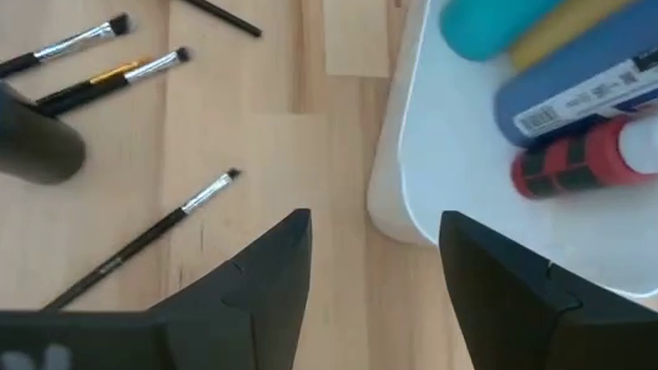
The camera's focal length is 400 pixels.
Pixel (283, 193) has a depth from the camera of 233 mm.
Pixel (452, 353) lies at roughly 237 mm from the camera.
Measured from the camera, the closer of pixel (536, 266) and pixel (401, 218) is pixel (536, 266).
In camera coordinates, pixel (464, 110) has a depth of 260 mm.
Pixel (526, 92) and pixel (401, 218) are 120 mm apart.
In camera coordinates, pixel (360, 161) has a depth of 245 mm.
Pixel (526, 92) appears at a camera distance of 228 mm.
